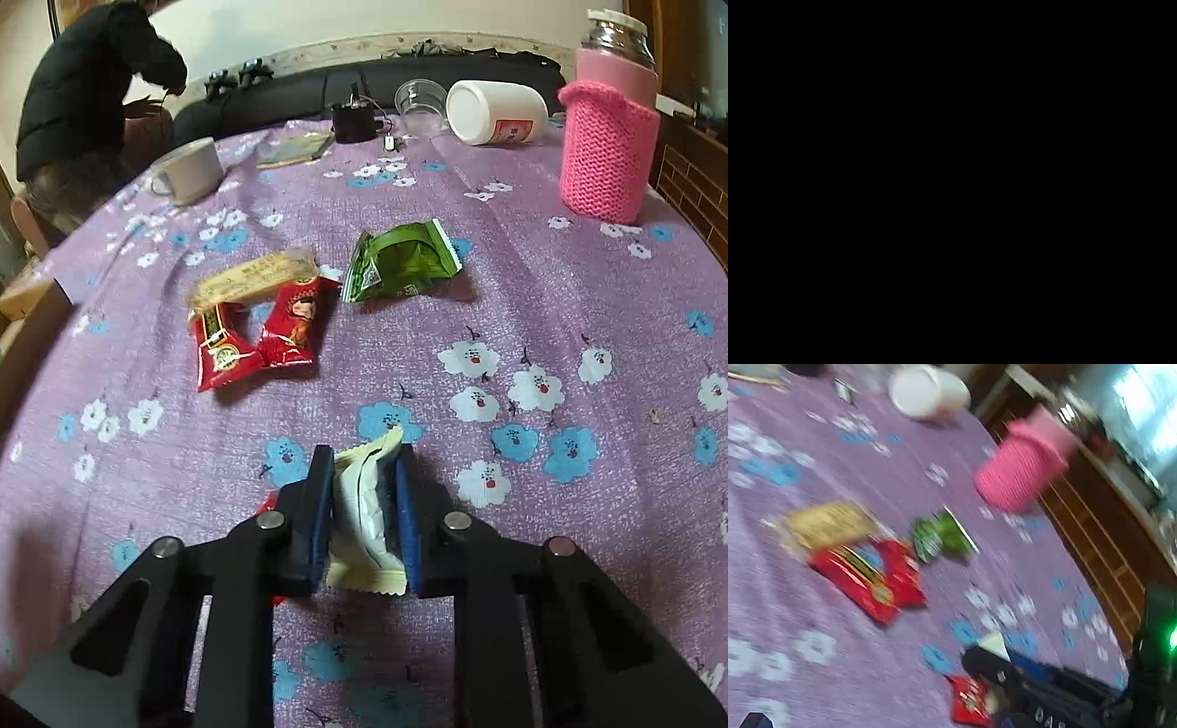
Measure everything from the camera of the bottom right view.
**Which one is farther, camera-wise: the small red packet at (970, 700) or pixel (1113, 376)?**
pixel (1113, 376)

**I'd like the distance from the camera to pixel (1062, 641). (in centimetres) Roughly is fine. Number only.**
38

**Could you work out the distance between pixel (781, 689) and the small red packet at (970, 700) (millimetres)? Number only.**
128

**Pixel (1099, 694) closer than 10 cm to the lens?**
No

